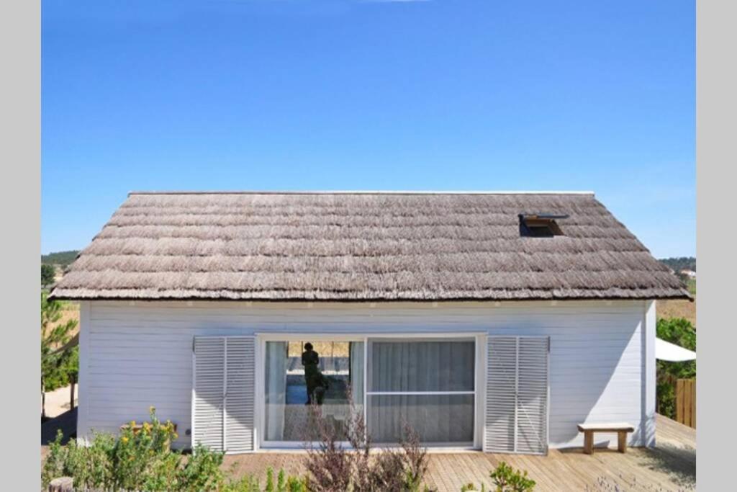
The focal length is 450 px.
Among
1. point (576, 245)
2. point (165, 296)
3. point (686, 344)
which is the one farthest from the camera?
point (686, 344)

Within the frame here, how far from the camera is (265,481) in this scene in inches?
289

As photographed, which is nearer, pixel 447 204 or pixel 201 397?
pixel 201 397

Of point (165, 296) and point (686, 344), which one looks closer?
point (165, 296)

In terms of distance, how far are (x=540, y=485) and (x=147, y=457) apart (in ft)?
19.8

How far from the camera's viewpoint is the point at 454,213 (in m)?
10.8

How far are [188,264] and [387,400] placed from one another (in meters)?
4.77

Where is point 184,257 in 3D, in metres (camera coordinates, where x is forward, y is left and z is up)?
(9.22, 3.73, -0.23)

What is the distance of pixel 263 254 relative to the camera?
9359 millimetres

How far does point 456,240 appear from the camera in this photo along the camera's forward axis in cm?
995

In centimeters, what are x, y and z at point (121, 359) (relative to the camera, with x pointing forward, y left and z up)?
(877, 476, -218)

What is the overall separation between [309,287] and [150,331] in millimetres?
3215

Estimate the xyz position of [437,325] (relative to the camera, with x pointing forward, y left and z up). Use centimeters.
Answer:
(891, -136, -155)

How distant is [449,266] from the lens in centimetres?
921

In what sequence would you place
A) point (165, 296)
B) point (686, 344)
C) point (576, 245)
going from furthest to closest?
point (686, 344)
point (576, 245)
point (165, 296)

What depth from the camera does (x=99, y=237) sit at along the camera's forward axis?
9.69 m

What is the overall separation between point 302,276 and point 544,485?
5.51 metres

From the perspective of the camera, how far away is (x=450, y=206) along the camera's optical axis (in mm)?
11047

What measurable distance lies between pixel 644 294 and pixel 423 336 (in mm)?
4375

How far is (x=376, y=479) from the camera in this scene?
17.7ft

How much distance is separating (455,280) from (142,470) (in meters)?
5.98

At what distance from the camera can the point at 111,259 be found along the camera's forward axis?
9094 mm
